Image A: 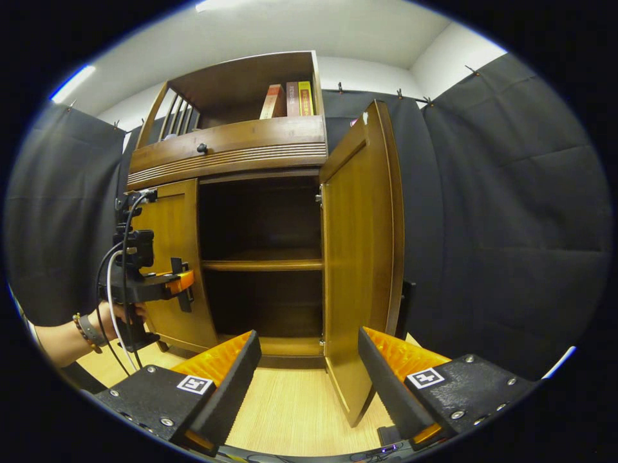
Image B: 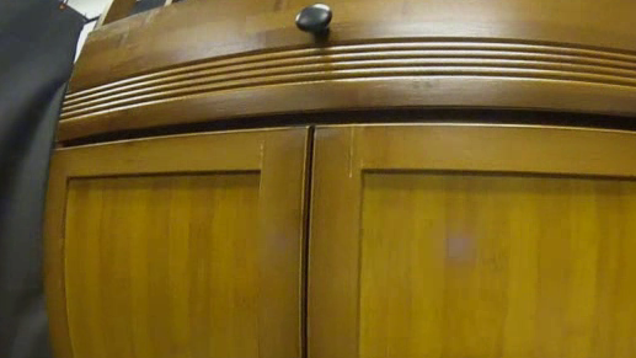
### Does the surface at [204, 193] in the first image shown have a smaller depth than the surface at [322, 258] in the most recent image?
no

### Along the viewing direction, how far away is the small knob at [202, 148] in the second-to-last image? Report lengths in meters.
0.411 meters

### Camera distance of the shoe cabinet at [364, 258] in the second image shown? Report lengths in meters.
0.246 meters

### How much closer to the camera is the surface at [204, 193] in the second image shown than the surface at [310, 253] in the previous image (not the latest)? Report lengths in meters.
0.310 meters

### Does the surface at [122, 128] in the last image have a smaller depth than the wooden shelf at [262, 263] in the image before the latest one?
yes

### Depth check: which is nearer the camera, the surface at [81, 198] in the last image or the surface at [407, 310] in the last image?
the surface at [407, 310] in the last image

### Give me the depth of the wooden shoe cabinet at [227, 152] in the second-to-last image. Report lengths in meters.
0.431 meters

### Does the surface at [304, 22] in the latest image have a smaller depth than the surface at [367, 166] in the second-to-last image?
no

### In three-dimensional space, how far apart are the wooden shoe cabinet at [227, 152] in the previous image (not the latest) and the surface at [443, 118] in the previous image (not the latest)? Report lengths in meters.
1.200 meters

